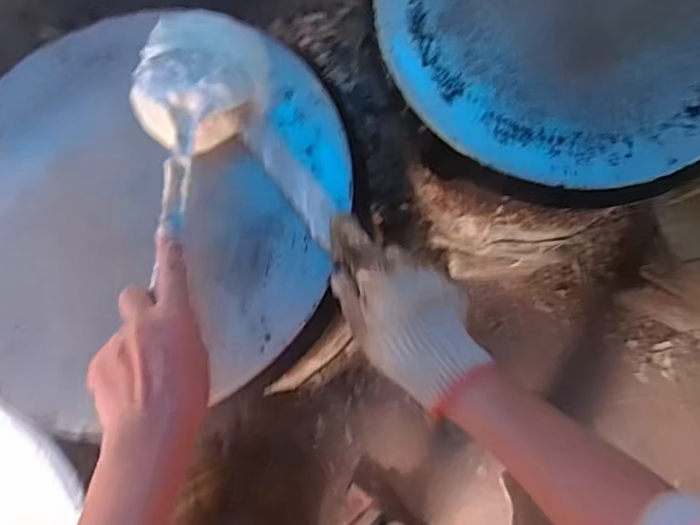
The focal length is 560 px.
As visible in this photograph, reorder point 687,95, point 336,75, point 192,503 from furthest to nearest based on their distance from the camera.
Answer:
point 336,75, point 192,503, point 687,95

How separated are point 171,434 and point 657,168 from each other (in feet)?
1.408

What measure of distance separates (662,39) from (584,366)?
36.65 inches

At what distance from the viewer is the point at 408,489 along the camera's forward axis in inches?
49.35

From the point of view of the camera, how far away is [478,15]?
490 mm

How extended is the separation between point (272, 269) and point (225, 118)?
139mm

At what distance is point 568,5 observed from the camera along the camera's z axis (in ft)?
1.551

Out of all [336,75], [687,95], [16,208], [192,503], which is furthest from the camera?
[336,75]

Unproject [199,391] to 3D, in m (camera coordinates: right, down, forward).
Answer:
(-0.099, 0.085, 0.413)

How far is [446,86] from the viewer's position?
0.491 meters

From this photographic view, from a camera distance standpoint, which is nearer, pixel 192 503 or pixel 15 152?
pixel 15 152

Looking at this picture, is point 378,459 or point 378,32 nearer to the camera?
point 378,32

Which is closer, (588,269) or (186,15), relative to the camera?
(186,15)

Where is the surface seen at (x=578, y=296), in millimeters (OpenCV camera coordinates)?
(527, 77, 1253)

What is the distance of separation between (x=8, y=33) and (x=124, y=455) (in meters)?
0.771

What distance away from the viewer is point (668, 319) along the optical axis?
3.882 feet

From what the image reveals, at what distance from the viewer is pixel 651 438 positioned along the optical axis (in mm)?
1180

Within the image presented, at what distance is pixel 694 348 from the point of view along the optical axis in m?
1.189

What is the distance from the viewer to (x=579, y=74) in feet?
1.537

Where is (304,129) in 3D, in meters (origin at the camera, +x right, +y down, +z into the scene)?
(-0.040, -0.122, 0.508)

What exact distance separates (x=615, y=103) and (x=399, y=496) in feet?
3.331

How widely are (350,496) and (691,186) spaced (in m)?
0.913

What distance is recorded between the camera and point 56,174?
527 millimetres
